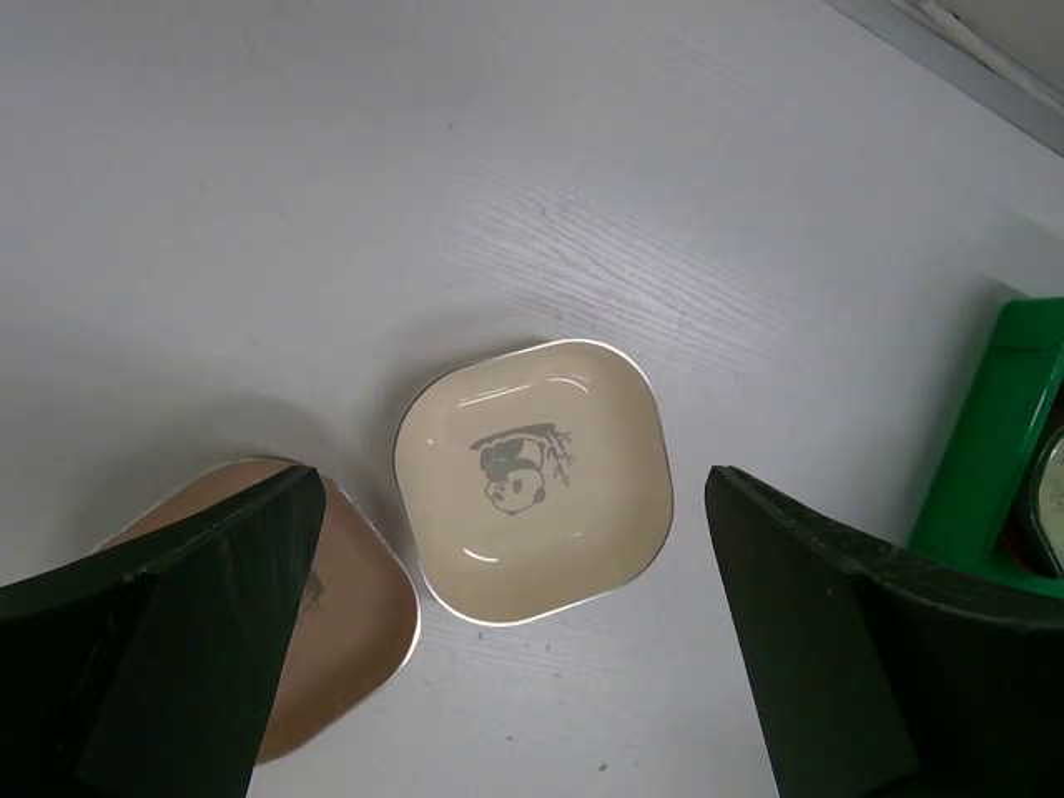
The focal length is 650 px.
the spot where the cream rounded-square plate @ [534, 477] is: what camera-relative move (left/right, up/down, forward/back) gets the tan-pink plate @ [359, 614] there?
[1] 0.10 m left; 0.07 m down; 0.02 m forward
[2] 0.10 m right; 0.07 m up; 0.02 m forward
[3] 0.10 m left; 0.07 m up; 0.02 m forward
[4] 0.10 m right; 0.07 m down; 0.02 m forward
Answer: 2
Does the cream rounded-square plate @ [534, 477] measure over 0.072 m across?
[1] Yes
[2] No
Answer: 1
